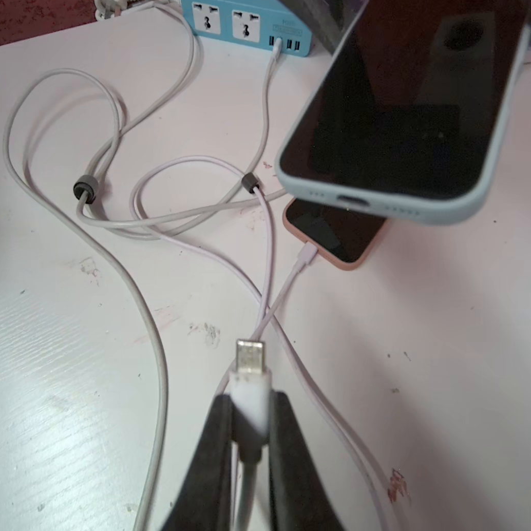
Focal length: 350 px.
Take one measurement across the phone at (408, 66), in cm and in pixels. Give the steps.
Actual size ≈ 7.6 cm
Endpoints: (337, 48), (511, 94)
Size in the image = √((511 - 337)² + (94 - 48)²) = 180 px
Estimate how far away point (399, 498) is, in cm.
20.4
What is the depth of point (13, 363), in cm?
24.0
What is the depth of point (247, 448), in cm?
8.8
